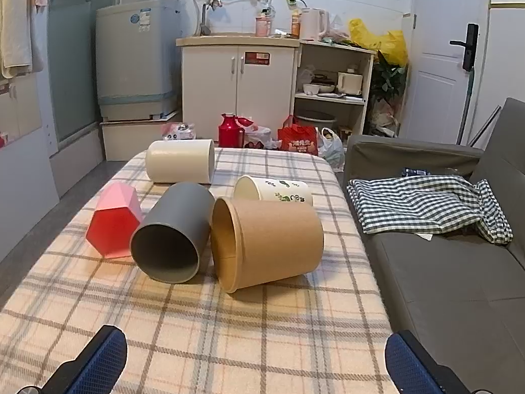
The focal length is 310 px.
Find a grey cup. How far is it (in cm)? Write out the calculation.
Pixel: (169, 243)
Opposite edges: (157, 280), (187, 182)
Size in pixels = sqrt((187 - 157)**2 + (280 - 182)**2) = 102 px
Physical size ~ 11.1 cm
Distance = focal length * physical size / size in pixels = 310 * 11.1 / 102 = 33.7 cm
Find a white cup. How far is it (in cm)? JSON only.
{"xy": [256, 189], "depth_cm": 34.0}
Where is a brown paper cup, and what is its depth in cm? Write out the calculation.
Pixel: (261, 241)
Opposite edges: (267, 201), (267, 282)
Size in pixels = 282 - 201 = 81 px
Physical size ~ 7.2 cm
Distance = focal length * physical size / size in pixels = 310 * 7.2 / 81 = 27.6 cm
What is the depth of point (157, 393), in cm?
20.3
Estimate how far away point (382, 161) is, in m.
1.02
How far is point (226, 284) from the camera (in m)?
0.30
